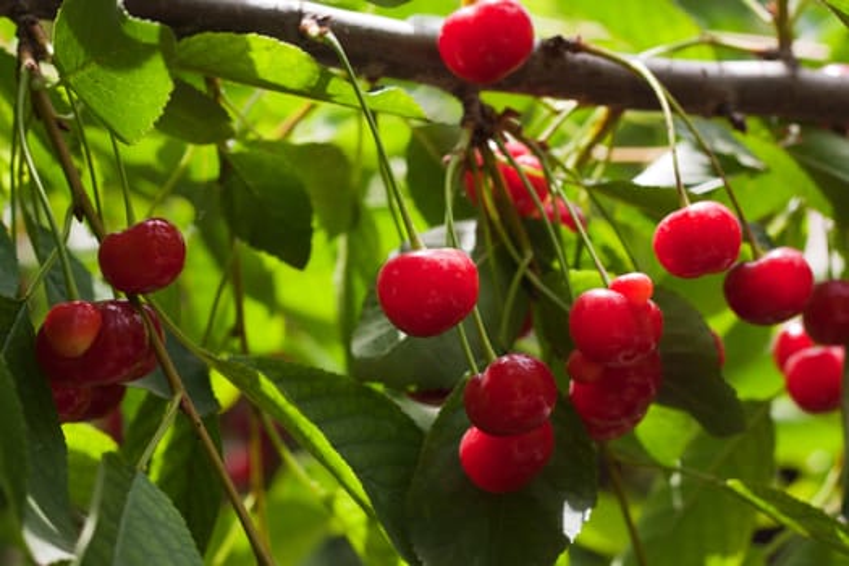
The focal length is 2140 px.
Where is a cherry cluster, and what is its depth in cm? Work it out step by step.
Pixel: (109, 325)
Edges: (60, 421), (164, 220)
Size in the image = √((164 - 60)² + (421 - 220)²) = 226 px
Real size ≈ 4.4 cm
Distance = focal length · real size / size in the image = 2140 · 4.4 / 226 = 41.7 cm
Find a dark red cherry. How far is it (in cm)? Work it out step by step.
Pixel: (427, 290)
Edges: (380, 303), (477, 277)
Size in the image = √((477 - 380)² + (303 - 277)²) = 100 px
Real size ≈ 2.0 cm
Distance = focal length · real size / size in the image = 2140 · 2.0 / 100 = 42.8 cm
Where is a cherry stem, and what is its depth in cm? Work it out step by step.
Pixel: (41, 186)
Edges: (21, 65), (71, 298)
Size in the image = √((71 - 21)² + (298 - 65)²) = 238 px
Real size ≈ 4.8 cm
Distance = focal length · real size / size in the image = 2140 · 4.8 / 238 = 43.2 cm
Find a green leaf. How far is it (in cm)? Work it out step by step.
Pixel: (282, 71)
Edges: (178, 46), (421, 110)
Size in the image = √((421 - 178)² + (110 - 46)²) = 251 px
Real size ≈ 5.3 cm
Distance = focal length · real size / size in the image = 2140 · 5.3 / 251 = 45.2 cm
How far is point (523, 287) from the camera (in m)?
0.50
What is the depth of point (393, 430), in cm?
45.3
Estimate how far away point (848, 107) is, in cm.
56.9
